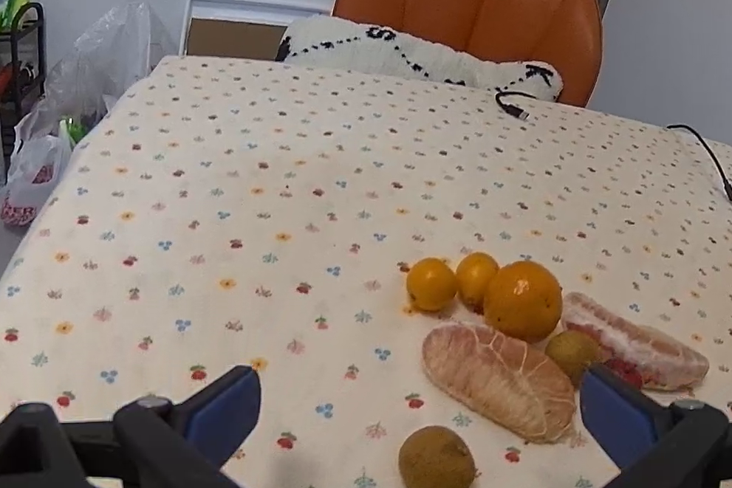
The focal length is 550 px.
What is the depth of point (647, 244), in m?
0.385
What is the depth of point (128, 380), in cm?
19.3
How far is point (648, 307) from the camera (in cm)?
32.0
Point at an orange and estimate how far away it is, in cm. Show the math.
Pixel: (521, 304)
Opposite edges: (490, 283), (559, 318)
Span in pixels = √((559 - 490)² + (318 - 283)²) = 77 px
Actual span ≈ 3.7 cm
Distance = focal length · actual span / span in pixels = 550 · 3.7 / 77 = 26.4 cm
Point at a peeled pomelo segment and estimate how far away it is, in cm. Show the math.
Pixel: (488, 370)
Opposite edges: (427, 336), (572, 417)
Span in pixels = √((572 - 427)² + (417 - 336)²) = 166 px
Actual span ≈ 7.3 cm
Distance = focal length · actual span / span in pixels = 550 · 7.3 / 166 = 24.2 cm
